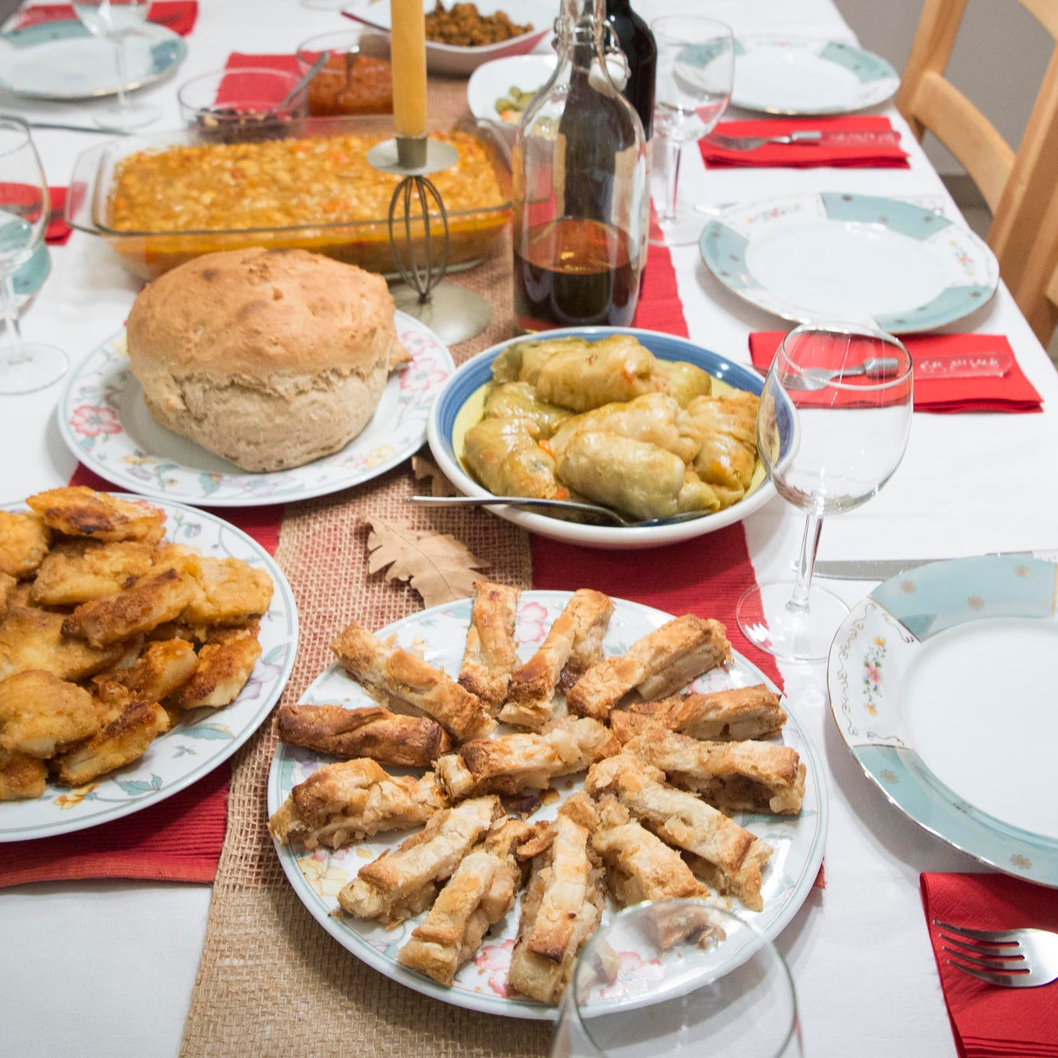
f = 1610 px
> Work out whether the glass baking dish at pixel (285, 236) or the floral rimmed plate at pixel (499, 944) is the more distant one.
The more distant is the glass baking dish.
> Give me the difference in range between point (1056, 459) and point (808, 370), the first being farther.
The gap is 22.7 centimetres.
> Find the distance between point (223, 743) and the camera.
87.5 centimetres.
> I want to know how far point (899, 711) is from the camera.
Approximately 90.8 centimetres.
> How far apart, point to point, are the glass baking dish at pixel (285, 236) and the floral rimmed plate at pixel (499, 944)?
Estimated: 68.2 centimetres.
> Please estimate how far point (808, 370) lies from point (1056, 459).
About 32.0 centimetres, straight-line.
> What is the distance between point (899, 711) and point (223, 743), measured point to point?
Looks like 37.5 centimetres.
